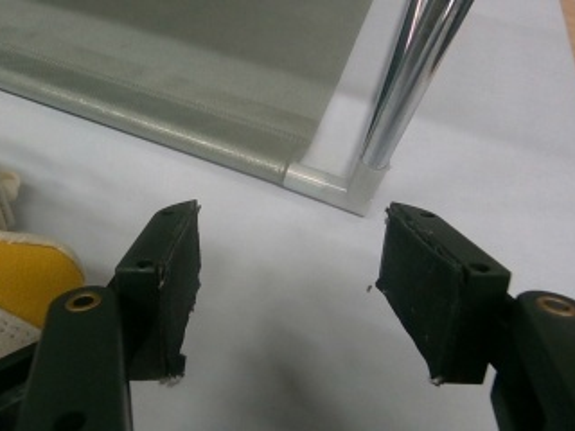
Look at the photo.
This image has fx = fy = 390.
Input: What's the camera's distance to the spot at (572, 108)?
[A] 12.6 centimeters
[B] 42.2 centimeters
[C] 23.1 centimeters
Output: C
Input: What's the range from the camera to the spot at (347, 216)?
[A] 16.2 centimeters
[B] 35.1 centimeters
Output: A
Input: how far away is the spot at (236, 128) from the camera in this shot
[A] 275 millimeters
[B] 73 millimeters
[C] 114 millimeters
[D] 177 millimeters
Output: D
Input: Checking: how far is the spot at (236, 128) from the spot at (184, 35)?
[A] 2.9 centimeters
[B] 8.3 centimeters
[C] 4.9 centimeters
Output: B
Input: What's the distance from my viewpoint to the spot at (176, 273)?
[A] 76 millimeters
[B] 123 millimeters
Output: A
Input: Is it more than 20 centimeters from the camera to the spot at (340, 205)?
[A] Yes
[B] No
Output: B
